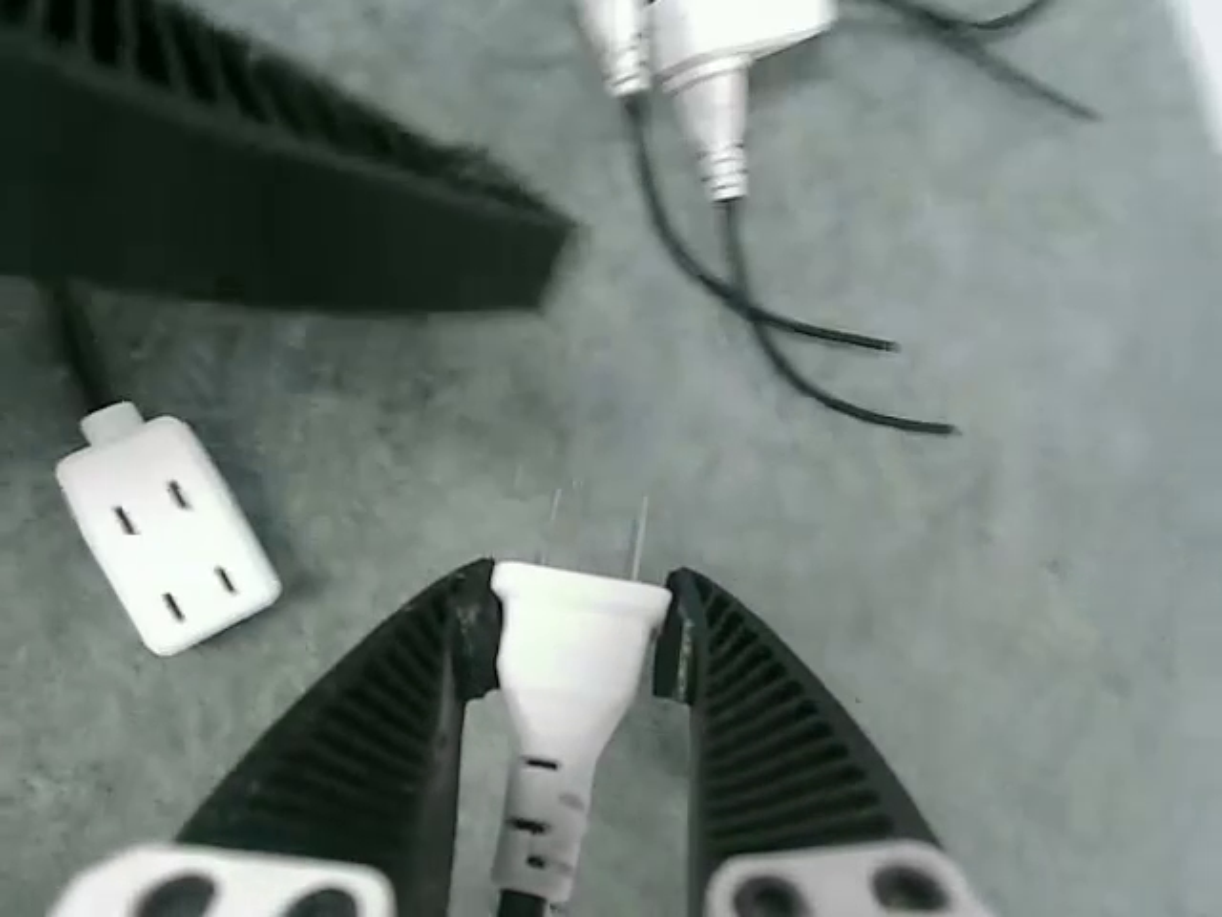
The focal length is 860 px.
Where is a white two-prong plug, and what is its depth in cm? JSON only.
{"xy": [569, 660], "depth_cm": 11.9}
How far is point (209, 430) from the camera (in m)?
0.220
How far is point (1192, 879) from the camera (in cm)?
34.6
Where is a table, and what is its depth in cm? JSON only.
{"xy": [993, 574], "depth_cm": 31.0}
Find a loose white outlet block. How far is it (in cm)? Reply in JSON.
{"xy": [163, 533], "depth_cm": 20.0}
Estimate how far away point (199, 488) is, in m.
0.203
